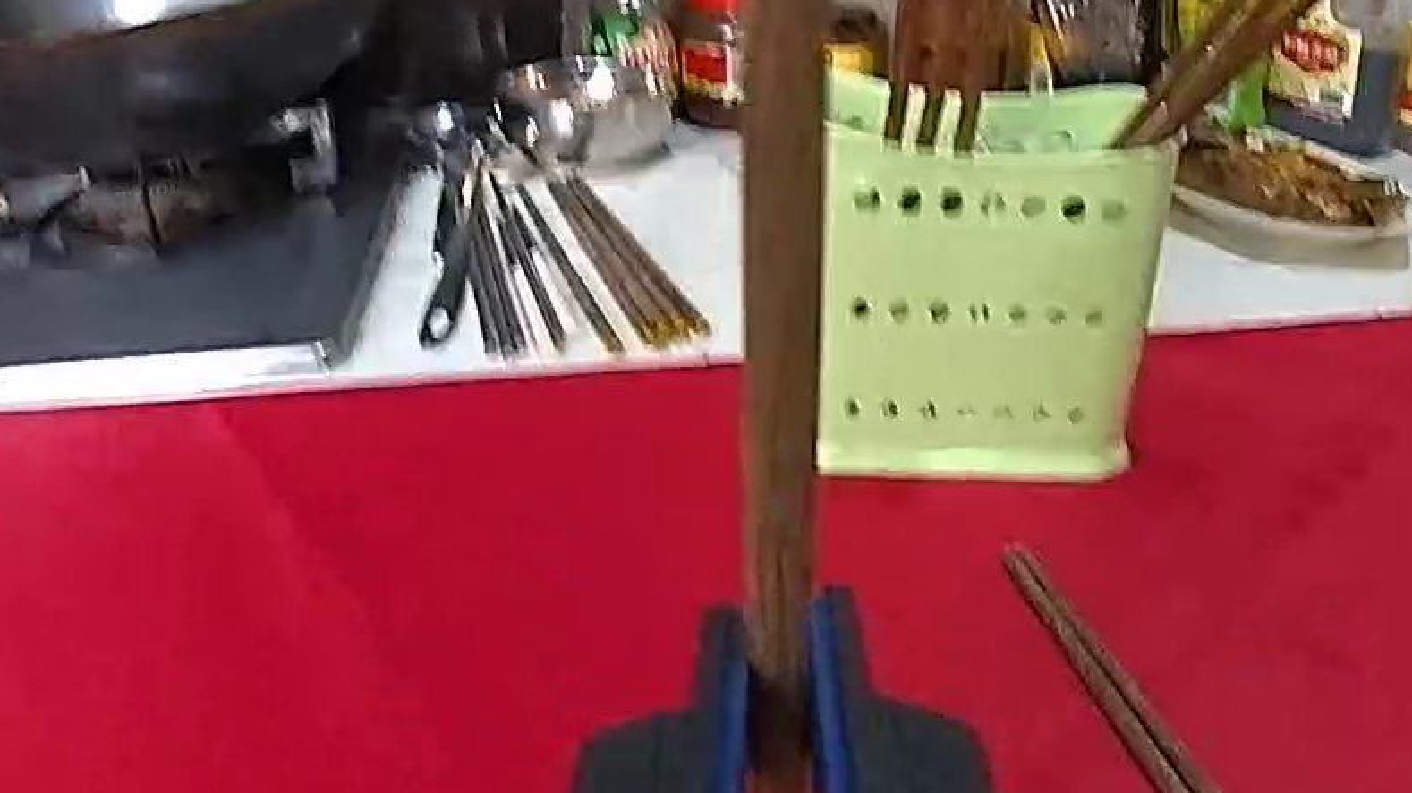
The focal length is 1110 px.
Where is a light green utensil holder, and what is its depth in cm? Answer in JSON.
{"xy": [990, 290], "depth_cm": 38.2}
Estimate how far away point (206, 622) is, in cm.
32.0
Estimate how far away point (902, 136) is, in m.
0.357
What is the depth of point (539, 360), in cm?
49.0
